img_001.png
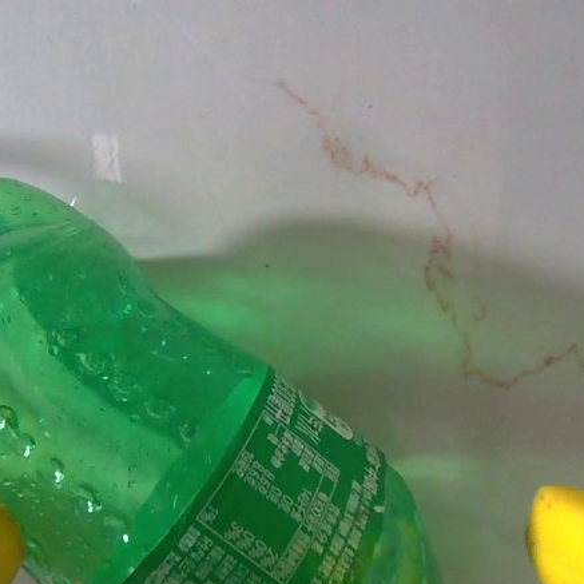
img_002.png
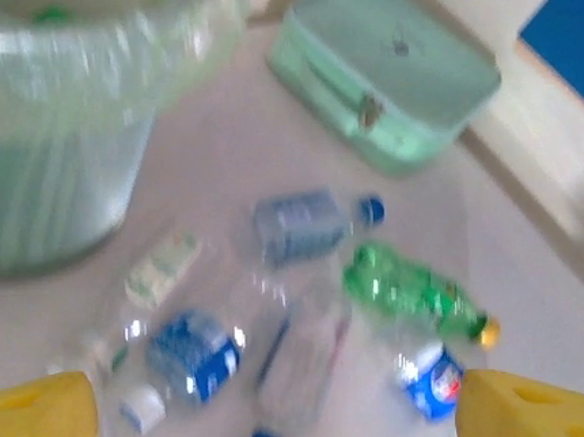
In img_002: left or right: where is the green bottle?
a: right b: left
a
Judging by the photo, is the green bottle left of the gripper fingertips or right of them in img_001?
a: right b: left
b
